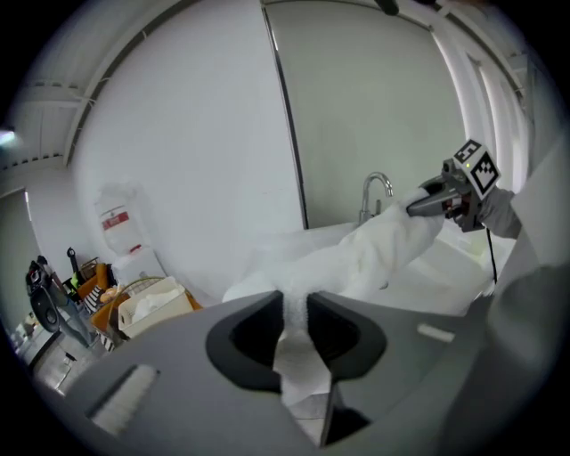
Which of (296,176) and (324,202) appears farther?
(324,202)

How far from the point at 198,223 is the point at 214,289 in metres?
0.454

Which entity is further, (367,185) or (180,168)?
(180,168)

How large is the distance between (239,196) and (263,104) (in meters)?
0.398

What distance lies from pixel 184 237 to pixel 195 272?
247 mm

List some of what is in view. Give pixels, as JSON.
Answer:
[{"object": "towel", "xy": [375, 253]}]

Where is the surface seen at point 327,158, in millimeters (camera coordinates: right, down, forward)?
(203, -342, 618)

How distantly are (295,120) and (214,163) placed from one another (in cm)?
44.1

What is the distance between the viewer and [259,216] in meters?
0.583

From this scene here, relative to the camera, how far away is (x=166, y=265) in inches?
29.78

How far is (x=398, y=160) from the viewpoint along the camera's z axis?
1.913ft

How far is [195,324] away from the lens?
0.168 feet

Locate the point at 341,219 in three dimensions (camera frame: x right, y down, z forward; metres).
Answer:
(0.305, -0.040, 0.717)

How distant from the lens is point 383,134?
21.49 inches

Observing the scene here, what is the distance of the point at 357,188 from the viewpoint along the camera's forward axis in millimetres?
656

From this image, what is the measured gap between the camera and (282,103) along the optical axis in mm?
417

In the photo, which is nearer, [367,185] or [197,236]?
[367,185]

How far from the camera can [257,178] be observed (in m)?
0.526
